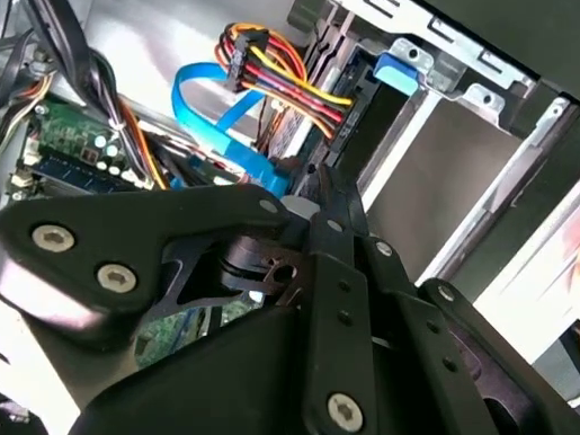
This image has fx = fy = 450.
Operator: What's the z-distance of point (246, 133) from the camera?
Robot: 31.7 centimetres
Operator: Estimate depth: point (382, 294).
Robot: 10.9 centimetres
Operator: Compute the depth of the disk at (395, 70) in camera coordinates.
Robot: 16.1 centimetres
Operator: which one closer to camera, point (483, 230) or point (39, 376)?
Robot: point (39, 376)
